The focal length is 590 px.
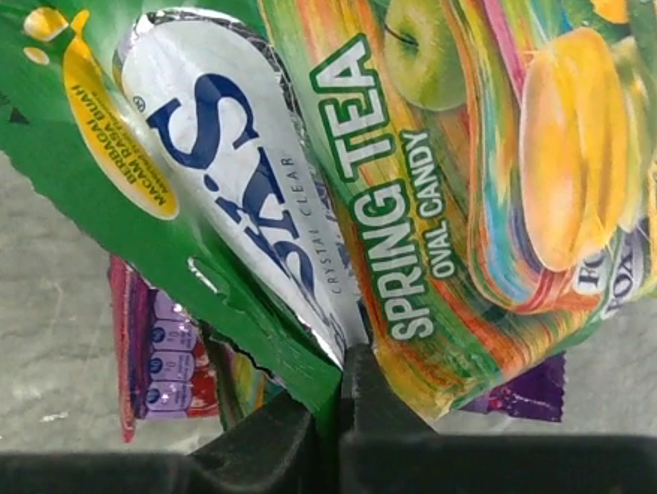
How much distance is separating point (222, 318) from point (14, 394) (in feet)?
0.32

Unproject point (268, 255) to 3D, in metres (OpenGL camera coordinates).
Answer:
(-0.011, -0.002, -0.116)

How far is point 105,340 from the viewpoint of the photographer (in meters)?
0.18

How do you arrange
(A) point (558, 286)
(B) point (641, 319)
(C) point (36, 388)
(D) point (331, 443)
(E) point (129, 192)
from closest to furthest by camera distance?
(D) point (331, 443)
(E) point (129, 192)
(A) point (558, 286)
(C) point (36, 388)
(B) point (641, 319)

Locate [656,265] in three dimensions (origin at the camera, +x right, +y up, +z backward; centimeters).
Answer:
(8.7, -0.5, -15.0)

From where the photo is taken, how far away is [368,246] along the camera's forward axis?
12.3cm

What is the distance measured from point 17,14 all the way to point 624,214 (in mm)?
136

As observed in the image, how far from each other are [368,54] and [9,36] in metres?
0.07

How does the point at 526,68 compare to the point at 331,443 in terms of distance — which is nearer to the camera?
the point at 331,443

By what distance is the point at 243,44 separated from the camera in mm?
112

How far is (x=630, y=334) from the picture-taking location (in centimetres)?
26.9

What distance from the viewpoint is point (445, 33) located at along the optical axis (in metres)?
0.11

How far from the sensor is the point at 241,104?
0.11 metres

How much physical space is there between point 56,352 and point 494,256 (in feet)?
0.42

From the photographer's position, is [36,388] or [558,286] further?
[36,388]

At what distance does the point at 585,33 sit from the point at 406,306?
0.07 meters

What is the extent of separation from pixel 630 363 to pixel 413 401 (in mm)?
188

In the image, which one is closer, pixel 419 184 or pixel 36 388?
pixel 419 184

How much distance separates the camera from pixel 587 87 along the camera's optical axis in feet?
0.41

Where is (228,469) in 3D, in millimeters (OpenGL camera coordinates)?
(-12, -27, -71)

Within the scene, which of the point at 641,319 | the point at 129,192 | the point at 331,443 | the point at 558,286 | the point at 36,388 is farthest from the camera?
the point at 641,319

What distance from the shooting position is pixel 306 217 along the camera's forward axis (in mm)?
118

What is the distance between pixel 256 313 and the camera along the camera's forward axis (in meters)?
0.11
